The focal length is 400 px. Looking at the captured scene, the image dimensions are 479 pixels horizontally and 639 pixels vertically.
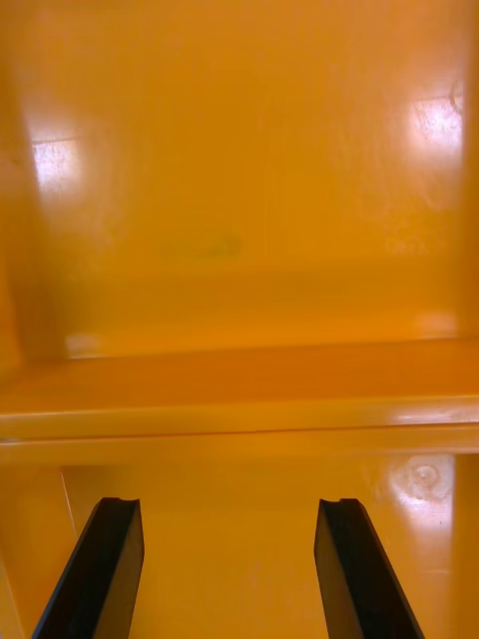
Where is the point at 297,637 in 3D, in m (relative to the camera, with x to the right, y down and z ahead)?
(0.053, 0.253, 0.309)

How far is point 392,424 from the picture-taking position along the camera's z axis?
0.612 ft

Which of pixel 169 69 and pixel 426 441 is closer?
pixel 426 441

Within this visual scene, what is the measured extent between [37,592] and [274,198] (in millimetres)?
294

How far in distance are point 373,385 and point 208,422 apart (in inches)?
3.32

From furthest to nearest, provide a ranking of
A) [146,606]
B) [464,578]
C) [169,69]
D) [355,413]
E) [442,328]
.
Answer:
[146,606] → [464,578] → [442,328] → [169,69] → [355,413]

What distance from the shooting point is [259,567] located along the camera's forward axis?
29.4 centimetres

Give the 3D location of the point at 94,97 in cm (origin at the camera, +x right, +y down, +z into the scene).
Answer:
(-7.6, -12.4, 21.7)

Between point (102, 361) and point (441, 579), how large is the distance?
290 mm

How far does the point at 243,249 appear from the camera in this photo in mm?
233

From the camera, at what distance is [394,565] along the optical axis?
0.285 m

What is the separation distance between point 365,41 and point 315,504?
284 mm

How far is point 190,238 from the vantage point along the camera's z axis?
0.234m

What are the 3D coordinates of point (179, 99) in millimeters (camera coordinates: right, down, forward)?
(-28, -121, 215)

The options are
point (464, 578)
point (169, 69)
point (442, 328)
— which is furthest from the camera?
point (464, 578)

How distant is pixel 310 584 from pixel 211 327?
0.213 metres

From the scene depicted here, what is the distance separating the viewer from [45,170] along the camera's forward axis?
230 mm

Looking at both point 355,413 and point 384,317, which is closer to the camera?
point 355,413

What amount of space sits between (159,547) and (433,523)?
7.88 inches

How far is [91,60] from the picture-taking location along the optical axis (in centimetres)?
21.3

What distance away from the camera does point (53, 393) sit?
21.8 cm

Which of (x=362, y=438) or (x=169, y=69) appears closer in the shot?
(x=362, y=438)

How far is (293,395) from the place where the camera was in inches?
7.61
